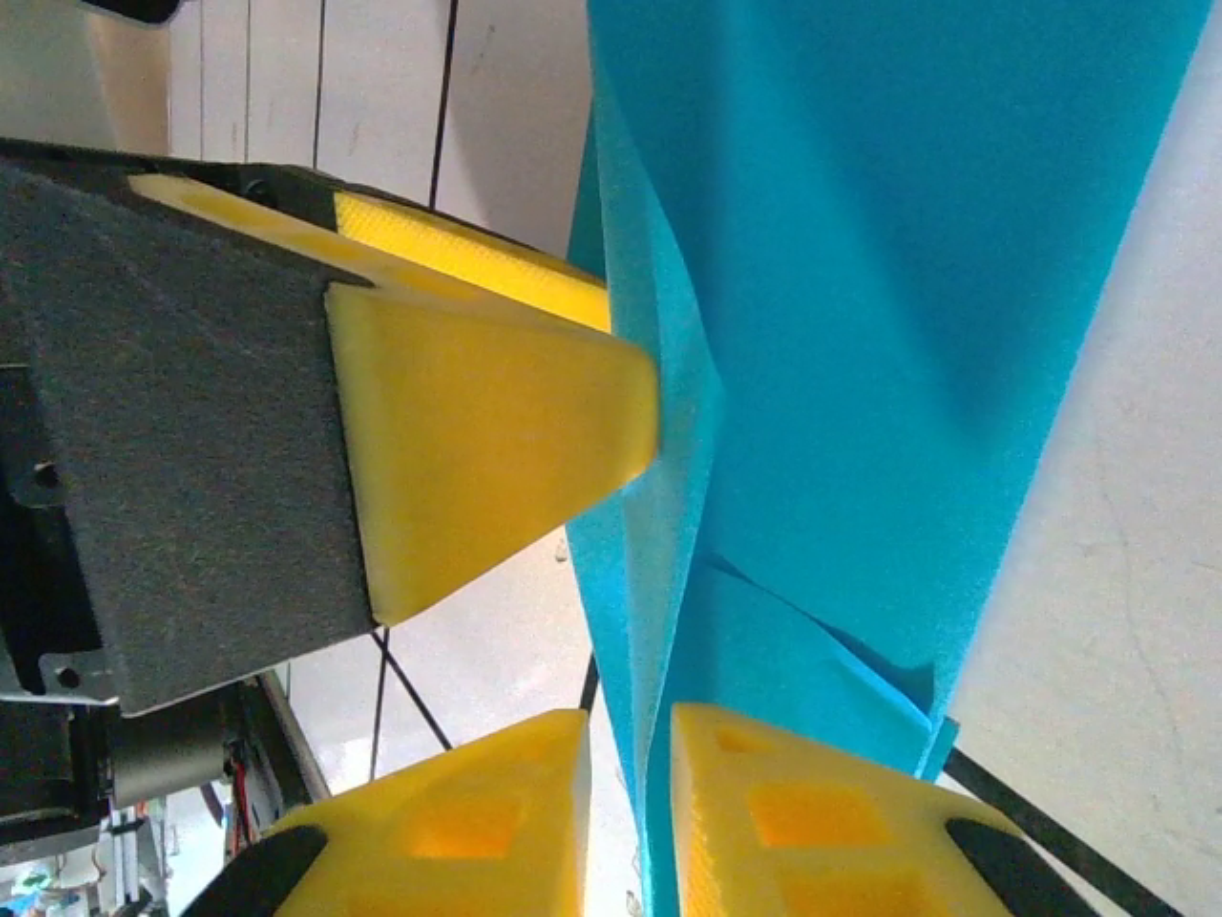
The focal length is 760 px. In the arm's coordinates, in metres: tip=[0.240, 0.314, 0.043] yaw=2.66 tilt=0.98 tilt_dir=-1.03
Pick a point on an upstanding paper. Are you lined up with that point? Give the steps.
Upstanding paper: at (898, 287)
Going straight down, the gripper lands at: (791, 692)
Gap right in the picture: about 0.020 m
Gap up in the picture: about 0.057 m
Picture right, in the arm's axes = (cos(yaw), sin(yaw)) = (cos(2.66), sin(2.66)) = (-0.886, 0.463)
Picture up, in the arm's axes = (-sin(yaw), cos(yaw)) = (-0.463, -0.886)
Move = gap right * picture right + gap up * picture up = 0.020 * (-0.886, 0.463) + 0.057 * (-0.463, -0.886) = (-0.044, -0.041) m
New position = tip + move = (0.240, 0.314) + (-0.044, -0.041) = (0.196, 0.273) m
Length of the move = sqrt((-0.044)^2 + (-0.041)^2) = 0.060 m
Lined up (within 0.02 m)? 0.060 >= 0.02, so no
